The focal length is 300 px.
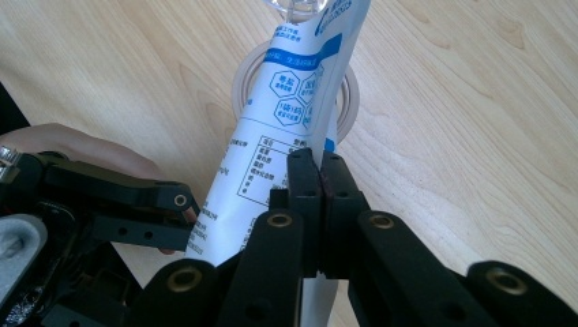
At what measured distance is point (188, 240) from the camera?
0.395 feet

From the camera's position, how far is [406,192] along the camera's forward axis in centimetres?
27.0

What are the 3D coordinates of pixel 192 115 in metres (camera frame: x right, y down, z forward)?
(-0.087, -0.044, 0.270)

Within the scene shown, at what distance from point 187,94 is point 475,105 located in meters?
0.273

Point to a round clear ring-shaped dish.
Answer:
(248,75)

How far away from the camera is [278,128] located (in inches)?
5.11

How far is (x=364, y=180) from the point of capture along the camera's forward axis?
0.886 ft

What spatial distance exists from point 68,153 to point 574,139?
0.414 meters

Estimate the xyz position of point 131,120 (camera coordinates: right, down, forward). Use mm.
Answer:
(-142, -39, 267)

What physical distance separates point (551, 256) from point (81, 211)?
1.194ft

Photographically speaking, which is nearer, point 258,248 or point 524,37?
point 258,248

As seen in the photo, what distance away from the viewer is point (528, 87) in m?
0.289

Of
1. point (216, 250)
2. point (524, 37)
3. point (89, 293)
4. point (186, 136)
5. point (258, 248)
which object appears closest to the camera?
point (258, 248)

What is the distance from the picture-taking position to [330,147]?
0.125 m

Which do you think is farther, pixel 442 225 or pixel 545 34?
pixel 545 34

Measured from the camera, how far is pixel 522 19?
29.8cm

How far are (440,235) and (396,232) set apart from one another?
234 mm

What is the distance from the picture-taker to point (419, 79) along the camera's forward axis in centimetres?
28.5
